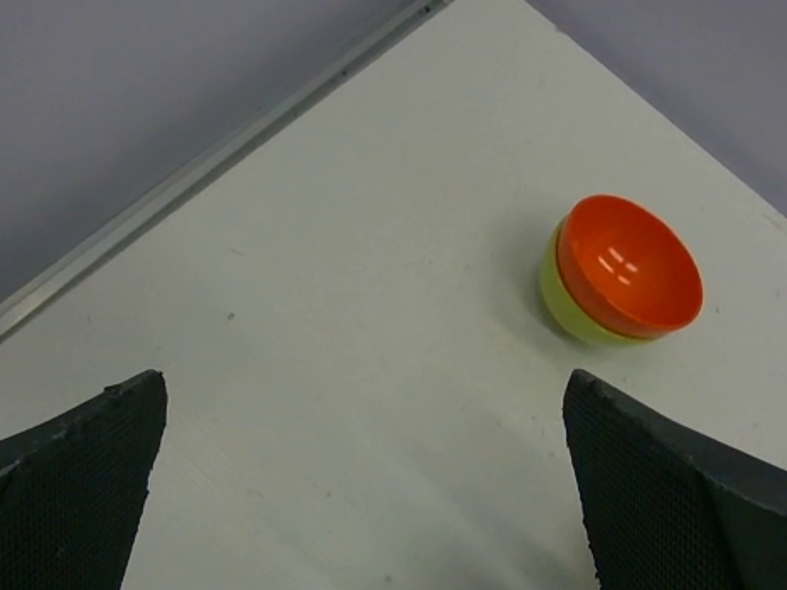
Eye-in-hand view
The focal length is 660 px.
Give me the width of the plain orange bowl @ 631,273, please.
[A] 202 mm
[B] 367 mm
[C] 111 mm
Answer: C
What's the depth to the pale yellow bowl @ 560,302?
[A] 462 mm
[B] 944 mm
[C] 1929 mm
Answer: A
